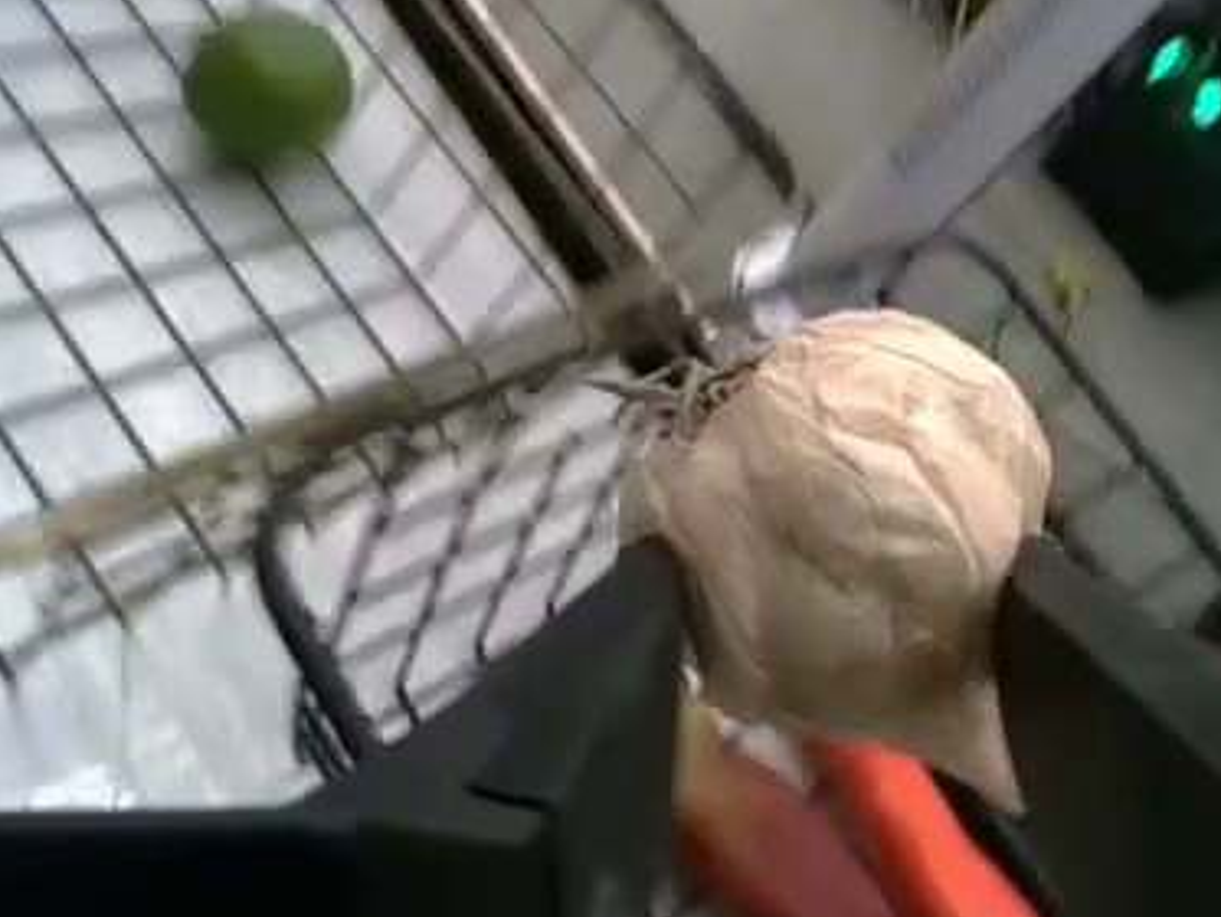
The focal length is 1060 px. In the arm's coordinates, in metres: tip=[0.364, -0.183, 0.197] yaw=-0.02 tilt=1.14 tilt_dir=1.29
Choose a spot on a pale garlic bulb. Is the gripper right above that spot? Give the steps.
Pale garlic bulb: pixel (842, 525)
Spot straight below the gripper: (832, 590)
Error right in the picture ≈ -0.007 m
Error up in the picture ≈ -0.001 m
Picture right, in the arm's axes = (cos(yaw), sin(yaw)) = (cos(-0.02), sin(-0.02)) = (1.000, -0.020)
Picture up, in the arm's axes = (-sin(yaw), cos(yaw)) = (0.020, 1.000)
Move = error right · picture right + error up · picture up = -0.007 · (1.000, -0.020) + (-0.001) · (0.020, 1.000) = (-0.007, -0.001) m
Target = tip + move = (0.364, -0.183) + (-0.007, -0.001) = (0.357, -0.184) m
Length of the move = √((-0.007)² + (-0.001)²) = 0.007 m
Lined up (within 0.02 m)? 0.007 < 0.02, so yes
